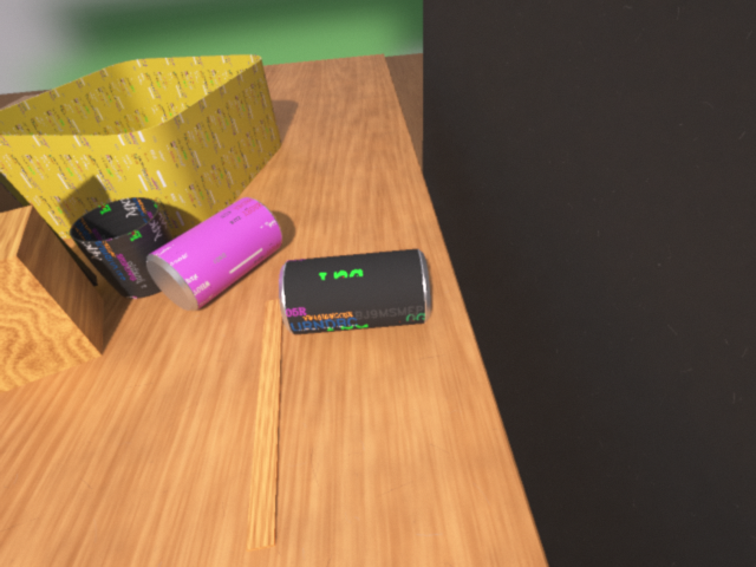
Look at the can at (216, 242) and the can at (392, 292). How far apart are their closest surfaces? 2.4in
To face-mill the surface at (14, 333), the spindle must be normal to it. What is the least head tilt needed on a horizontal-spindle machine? 0°
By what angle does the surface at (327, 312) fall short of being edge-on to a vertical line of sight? 16°
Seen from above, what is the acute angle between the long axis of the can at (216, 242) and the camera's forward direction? 38°
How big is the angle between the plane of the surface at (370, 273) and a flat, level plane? 22°
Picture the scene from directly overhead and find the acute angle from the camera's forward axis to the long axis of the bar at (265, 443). 5°
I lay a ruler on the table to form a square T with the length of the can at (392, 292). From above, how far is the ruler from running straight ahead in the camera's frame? 3°
